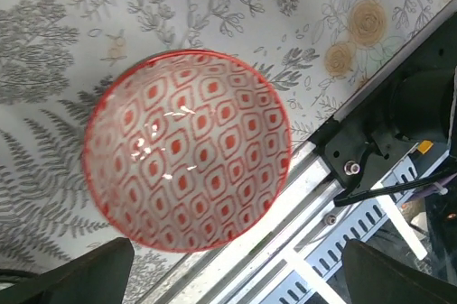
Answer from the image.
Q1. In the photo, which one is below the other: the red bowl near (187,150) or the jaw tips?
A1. the jaw tips

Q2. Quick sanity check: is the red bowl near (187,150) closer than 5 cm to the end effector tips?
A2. no

